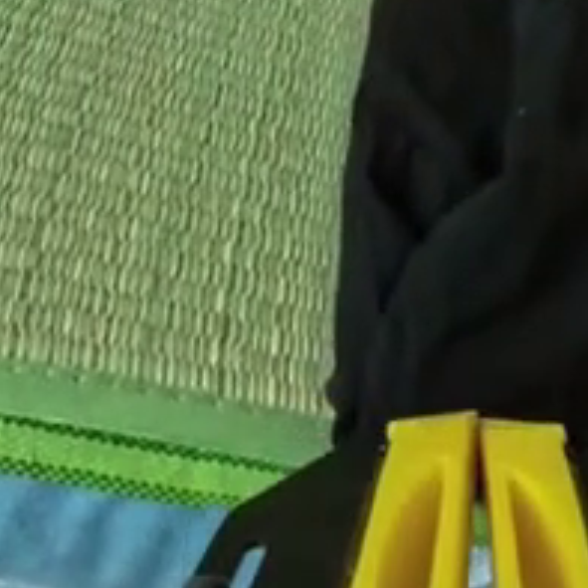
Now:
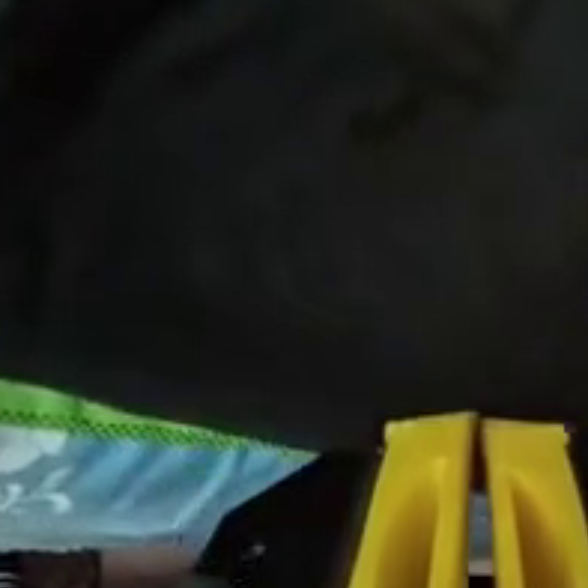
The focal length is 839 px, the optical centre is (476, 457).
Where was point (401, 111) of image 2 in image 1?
out of view
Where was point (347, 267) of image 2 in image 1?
out of view
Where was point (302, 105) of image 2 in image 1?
out of view
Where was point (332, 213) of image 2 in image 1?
out of view
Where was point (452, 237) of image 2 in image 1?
out of view
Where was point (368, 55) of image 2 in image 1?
out of view
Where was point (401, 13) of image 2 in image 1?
out of view
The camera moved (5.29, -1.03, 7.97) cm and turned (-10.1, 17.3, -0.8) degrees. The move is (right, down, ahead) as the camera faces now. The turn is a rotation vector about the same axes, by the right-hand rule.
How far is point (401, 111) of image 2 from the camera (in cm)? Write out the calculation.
In image 1: out of view, so can't triangulate
Depth by eye ≈ 32.3 cm
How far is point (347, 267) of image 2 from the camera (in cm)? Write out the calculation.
In image 1: out of view, so can't triangulate
Depth by eye ≈ 30.1 cm
